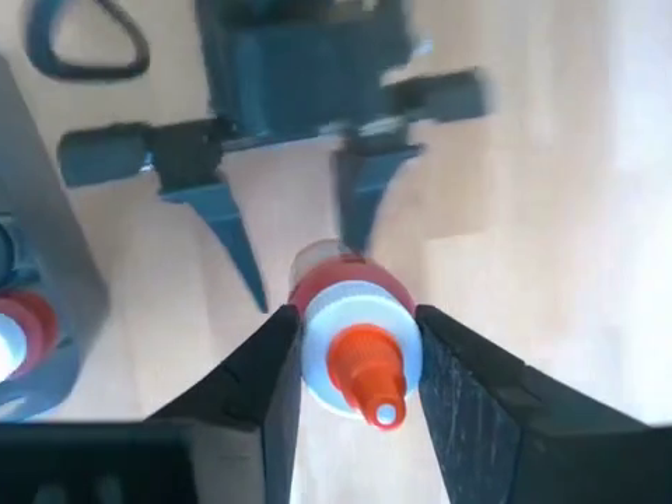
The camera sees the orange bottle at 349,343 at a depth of 9.2cm.
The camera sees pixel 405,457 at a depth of 29.7cm.
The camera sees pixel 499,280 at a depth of 30.4cm.
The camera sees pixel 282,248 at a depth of 27.3cm.
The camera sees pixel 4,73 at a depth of 22.6cm.
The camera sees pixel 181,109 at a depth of 25.2cm.
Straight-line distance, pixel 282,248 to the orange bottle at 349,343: 18.5cm.
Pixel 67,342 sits 18.4cm from the camera.
